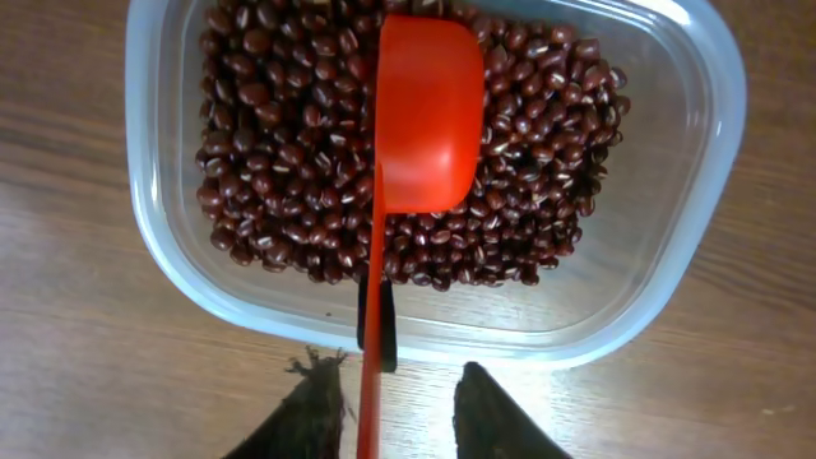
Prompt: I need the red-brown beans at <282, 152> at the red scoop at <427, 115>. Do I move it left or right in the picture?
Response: Right.

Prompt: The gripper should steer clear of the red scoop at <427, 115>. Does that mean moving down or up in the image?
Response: Down.

